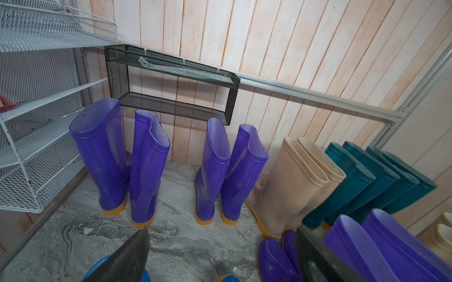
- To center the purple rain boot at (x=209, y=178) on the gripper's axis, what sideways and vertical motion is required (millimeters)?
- left: 29 millimeters, then down: 146 millimeters
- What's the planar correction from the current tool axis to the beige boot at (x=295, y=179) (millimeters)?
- right: 176 millimeters, then down: 153 millimeters
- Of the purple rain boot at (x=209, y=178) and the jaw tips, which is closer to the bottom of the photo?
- the jaw tips
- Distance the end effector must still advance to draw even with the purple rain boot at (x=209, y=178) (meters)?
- 0.232 meters
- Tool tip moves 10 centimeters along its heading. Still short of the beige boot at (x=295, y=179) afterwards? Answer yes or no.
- yes
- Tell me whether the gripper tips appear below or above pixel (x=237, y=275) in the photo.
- above
